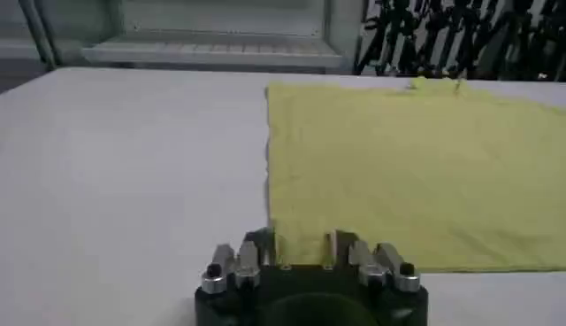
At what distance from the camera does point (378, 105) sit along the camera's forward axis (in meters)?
0.49

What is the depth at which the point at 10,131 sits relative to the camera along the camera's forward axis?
35.5cm

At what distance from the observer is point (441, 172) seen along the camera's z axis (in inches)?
12.96

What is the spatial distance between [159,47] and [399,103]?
897 millimetres

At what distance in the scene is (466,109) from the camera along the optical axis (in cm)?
50.5

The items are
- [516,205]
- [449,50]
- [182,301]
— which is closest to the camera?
[182,301]

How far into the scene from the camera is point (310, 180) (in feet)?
0.99

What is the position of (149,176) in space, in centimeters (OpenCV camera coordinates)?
(-13.7, 1.0, 29.5)

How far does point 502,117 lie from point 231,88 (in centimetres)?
46.9

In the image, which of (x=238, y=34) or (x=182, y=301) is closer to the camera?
(x=182, y=301)

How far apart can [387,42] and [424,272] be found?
114.9cm

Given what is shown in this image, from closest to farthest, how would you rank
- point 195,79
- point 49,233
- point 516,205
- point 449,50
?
point 49,233
point 516,205
point 195,79
point 449,50

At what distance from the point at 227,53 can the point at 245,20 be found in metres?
0.38

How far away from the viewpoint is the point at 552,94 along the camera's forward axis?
0.61m

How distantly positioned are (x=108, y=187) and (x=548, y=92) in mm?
838

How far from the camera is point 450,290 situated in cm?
20.3

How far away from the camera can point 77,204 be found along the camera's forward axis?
25.6 centimetres

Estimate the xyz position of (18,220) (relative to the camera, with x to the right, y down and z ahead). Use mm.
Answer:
(-216, 43, 236)

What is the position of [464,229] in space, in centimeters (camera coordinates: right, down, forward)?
(15.8, 5.5, 25.3)

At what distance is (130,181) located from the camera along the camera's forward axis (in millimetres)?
287

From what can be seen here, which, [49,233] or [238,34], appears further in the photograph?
[238,34]

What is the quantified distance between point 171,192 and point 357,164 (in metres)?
0.20

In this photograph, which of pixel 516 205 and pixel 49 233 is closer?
pixel 49 233
